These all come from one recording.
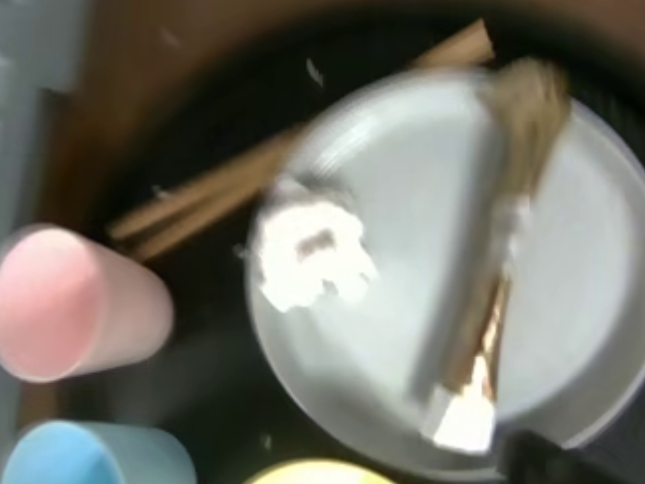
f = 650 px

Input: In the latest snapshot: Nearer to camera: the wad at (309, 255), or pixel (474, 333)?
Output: Pixel (474, 333).
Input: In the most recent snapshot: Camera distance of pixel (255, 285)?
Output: 0.347 m.
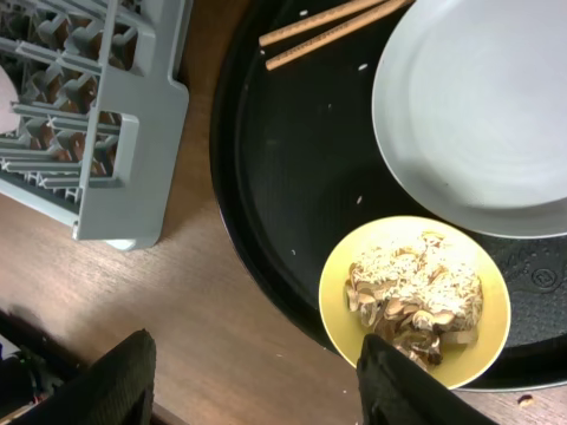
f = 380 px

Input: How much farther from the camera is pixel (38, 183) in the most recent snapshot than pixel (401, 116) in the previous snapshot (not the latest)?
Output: 0.073 m.
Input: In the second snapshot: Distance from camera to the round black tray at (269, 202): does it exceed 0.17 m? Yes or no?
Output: Yes.
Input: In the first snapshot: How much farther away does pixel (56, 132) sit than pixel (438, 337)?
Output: 0.112 m.
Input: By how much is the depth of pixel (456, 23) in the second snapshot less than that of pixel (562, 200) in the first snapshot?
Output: 0.047 m.
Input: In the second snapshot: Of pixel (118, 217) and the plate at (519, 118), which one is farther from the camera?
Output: Pixel (118, 217).
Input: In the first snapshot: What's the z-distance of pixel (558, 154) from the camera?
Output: 0.324 m.
